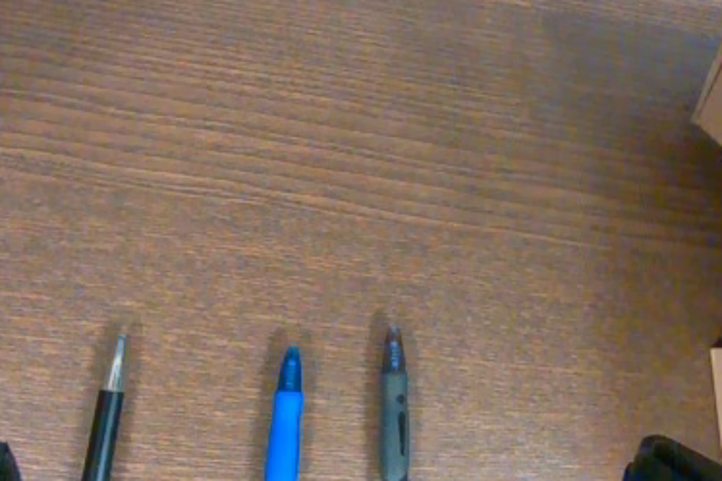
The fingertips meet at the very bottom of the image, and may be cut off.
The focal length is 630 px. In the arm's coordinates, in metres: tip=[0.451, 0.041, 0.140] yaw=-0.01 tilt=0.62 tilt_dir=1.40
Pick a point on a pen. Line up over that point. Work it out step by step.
Pen: pixel (288, 396)
Spot straight below the gripper: (286, 400)
Gap right in the picture ≈ 0.000 m
Gap up in the picture ≈ 0.001 m
Picture right, in the arm's axes = (cos(yaw), sin(yaw)) = (cos(-0.01), sin(-0.01)) = (1.000, -0.010)
Picture up, in the arm's axes = (-sin(yaw), cos(yaw)) = (0.010, 1.000)
Move = gap right × picture right + gap up × picture up = 0.000 × (1.000, -0.010) + 0.001 × (0.010, 1.000) = (0.000, 0.001) m
Target = tip + move = (0.451, 0.041) + (0.000, 0.001) = (0.451, 0.042) m
Length of the move = √(0.000² + 0.001²) = 0.001 m
Lined up before moving (within 0.02 m)? 0.001 < 0.02, so yes
